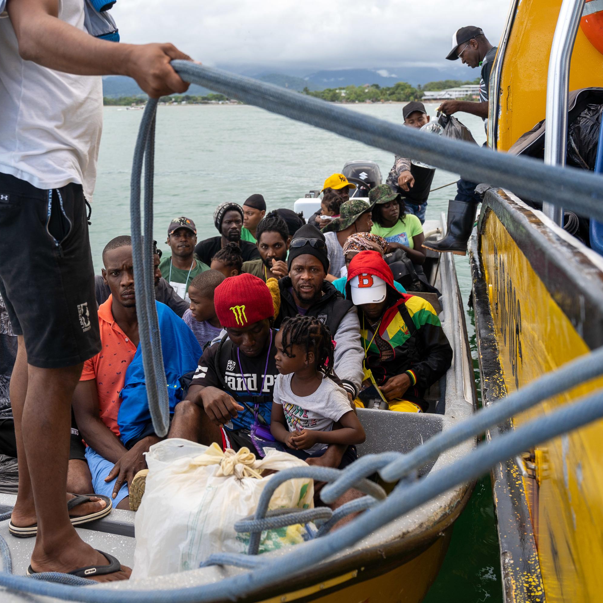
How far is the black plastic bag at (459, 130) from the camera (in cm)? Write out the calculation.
Endpoints: (441, 133), (476, 142)
Actual size: about 31.2 cm
Size in the image = sqrt((476 - 441)^2 + (142 - 133)^2) = 36 px
Focal length: about 680 px
Depth = focal length * actual size / size in the image = 680 * 31.2 / 36 = 589.3 cm
